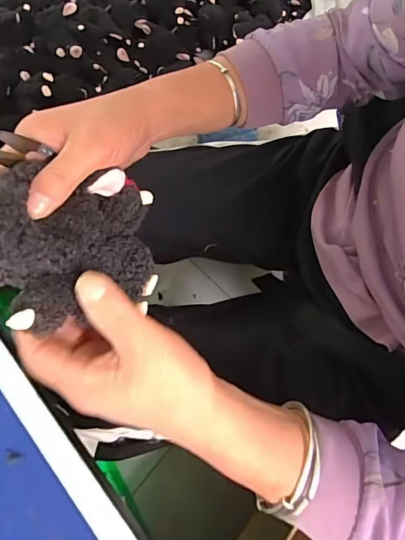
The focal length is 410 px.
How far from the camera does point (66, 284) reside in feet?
0.937

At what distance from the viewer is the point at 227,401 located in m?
0.297

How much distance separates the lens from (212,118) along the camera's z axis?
34.5 cm

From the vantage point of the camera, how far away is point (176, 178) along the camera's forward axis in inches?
19.09

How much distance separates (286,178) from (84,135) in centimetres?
28.9

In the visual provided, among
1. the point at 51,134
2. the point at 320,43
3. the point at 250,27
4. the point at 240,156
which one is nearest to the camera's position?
the point at 51,134

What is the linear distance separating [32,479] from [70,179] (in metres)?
0.238

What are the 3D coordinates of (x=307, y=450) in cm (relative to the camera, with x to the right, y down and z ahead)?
(7.4, 11.5, 31.0)

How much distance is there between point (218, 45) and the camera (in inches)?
37.46

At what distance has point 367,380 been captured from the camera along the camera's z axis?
0.417 meters

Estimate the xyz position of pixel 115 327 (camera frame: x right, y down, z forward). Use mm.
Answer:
(-49, 29, 269)

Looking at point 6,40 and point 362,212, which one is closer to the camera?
point 362,212

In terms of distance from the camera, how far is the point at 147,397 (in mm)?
284

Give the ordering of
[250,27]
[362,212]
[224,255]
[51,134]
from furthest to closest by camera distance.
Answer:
[250,27] → [224,255] → [362,212] → [51,134]

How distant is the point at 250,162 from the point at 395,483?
342 mm

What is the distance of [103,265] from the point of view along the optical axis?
0.948ft

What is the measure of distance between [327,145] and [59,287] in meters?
0.367

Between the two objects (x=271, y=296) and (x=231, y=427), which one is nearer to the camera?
(x=231, y=427)

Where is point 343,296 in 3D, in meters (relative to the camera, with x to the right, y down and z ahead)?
(0.145, 0.023, 0.420)

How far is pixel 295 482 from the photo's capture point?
30.4cm

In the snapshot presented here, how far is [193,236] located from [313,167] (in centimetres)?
17.5

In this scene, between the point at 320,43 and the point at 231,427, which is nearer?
the point at 231,427

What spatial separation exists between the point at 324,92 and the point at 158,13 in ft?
2.367
